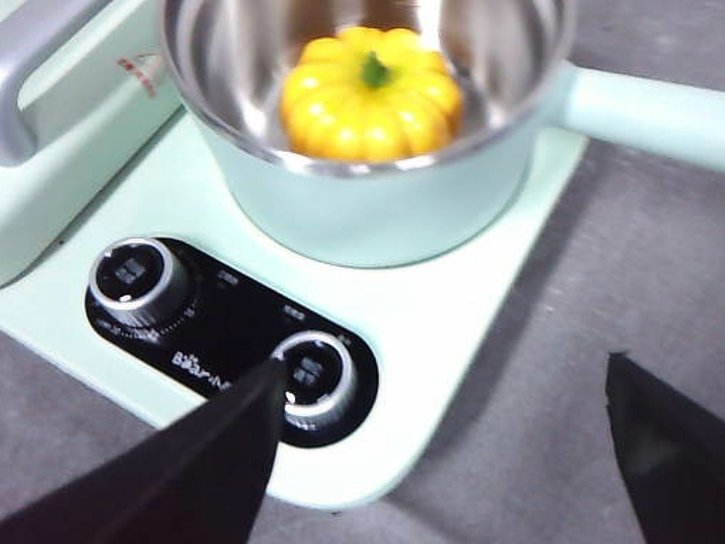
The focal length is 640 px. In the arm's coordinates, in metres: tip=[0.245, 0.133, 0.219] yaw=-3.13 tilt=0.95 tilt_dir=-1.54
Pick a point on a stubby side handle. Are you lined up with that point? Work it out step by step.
Stubby side handle: at (667, 120)
Going straight down, the gripper lands at: (452, 530)
Gap right in the picture ≈ 0.088 m
Gap up in the picture ≈ 0.135 m
Picture right, in the arm's axes = (cos(yaw), sin(yaw)) = (cos(-3.13), sin(-3.13)) = (-1.000, -0.012)
Picture up, in the arm's axes = (-sin(yaw), cos(yaw)) = (0.012, -1.000)
Move = gap right · picture right + gap up · picture up = 0.088 · (-1.000, -0.012) + 0.135 · (0.012, -1.000) = (-0.086, -0.136) m
Goal = tip + move = (0.245, 0.133) + (-0.086, -0.136) = (0.159, -0.003) m
Distance to move = √((-0.086)² + (-0.136)²) = 0.161 m
Lined up (within 0.02 m)? 0.161 ≥ 0.02, so no
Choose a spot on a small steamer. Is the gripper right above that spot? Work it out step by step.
Small steamer: at (405, 191)
Going straight down, the gripper lands at: (452, 530)
Gap right in the picture ≈ -0.016 m
Gap up in the picture ≈ 0.091 m
Picture right, in the arm's axes = (cos(yaw), sin(yaw)) = (cos(-3.13), sin(-3.13)) = (-1.000, -0.012)
Picture up, in the arm's axes = (-sin(yaw), cos(yaw)) = (0.012, -1.000)
Move = gap right · picture right + gap up · picture up = -0.016 · (-1.000, -0.012) + 0.091 · (0.012, -1.000) = (0.017, -0.091) m
Goal = tip + move = (0.245, 0.133) + (0.017, -0.091) = (0.262, 0.042) m
Distance to move = √(0.017² + (-0.091)²) = 0.093 m
Lined up (within 0.02 m)? 0.093 ≥ 0.02, so no
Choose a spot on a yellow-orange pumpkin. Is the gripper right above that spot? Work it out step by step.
Yellow-orange pumpkin: at (372, 95)
Going straight down, the gripper lands at: (452, 530)
Gap right in the picture ≈ -0.033 m
Gap up in the picture ≈ 0.148 m
Picture right, in the arm's axes = (cos(yaw), sin(yaw)) = (cos(-3.13), sin(-3.13)) = (-1.000, -0.012)
Picture up, in the arm's axes = (-sin(yaw), cos(yaw)) = (0.012, -1.000)
Move = gap right · picture right + gap up · picture up = -0.033 · (-1.000, -0.012) + 0.148 · (0.012, -1.000) = (0.035, -0.148) m
Goal = tip + move = (0.245, 0.133) + (0.035, -0.148) = (0.280, -0.015) m
Distance to move = √(0.035² + (-0.148)²) = 0.152 m
Lined up (within 0.02 m)? 0.152 ≥ 0.02, so no
